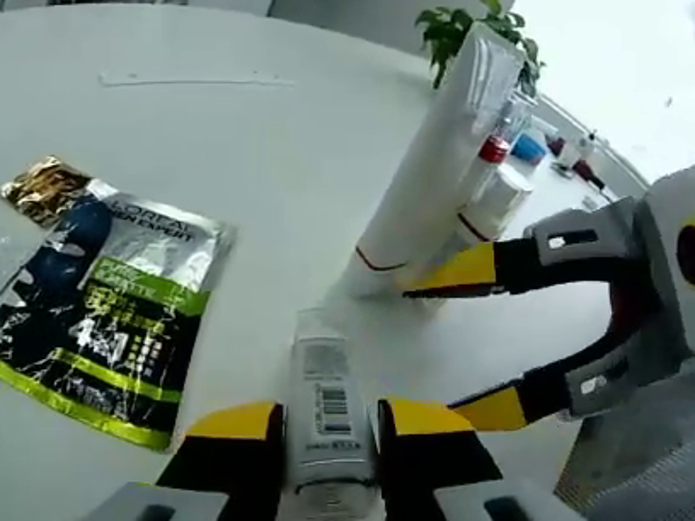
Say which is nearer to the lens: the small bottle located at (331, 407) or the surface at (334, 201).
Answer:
the small bottle located at (331, 407)
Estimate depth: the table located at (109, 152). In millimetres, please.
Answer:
248 millimetres
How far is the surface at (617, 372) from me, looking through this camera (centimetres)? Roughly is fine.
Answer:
13 centimetres
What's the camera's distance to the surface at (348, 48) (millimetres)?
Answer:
931 millimetres
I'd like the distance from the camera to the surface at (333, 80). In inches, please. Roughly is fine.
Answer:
24 inches
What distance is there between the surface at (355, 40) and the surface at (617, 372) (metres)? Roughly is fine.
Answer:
1.30 metres
